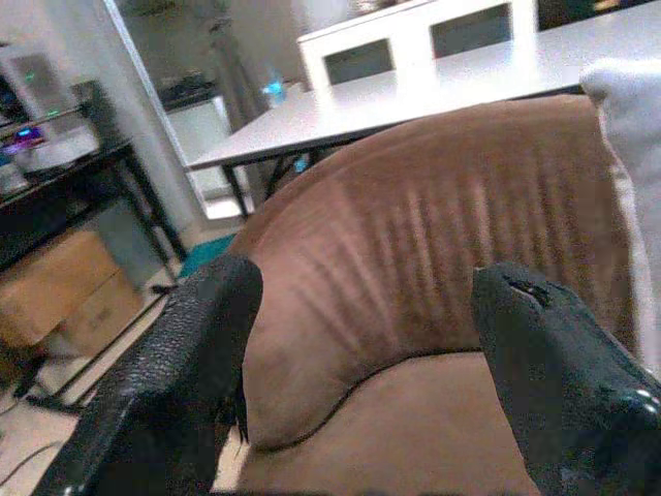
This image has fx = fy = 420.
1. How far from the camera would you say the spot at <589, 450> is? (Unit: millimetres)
The camera is 62 mm from the spot at <589, 450>.
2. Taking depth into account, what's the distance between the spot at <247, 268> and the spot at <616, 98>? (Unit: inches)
It comes to 11.1 in.
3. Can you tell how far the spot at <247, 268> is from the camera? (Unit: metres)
It's 0.095 m away.
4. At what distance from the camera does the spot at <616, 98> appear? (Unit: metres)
Around 0.267 m.
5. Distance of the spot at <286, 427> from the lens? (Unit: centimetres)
That's 64.0 cm.
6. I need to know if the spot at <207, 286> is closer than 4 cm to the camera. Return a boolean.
false
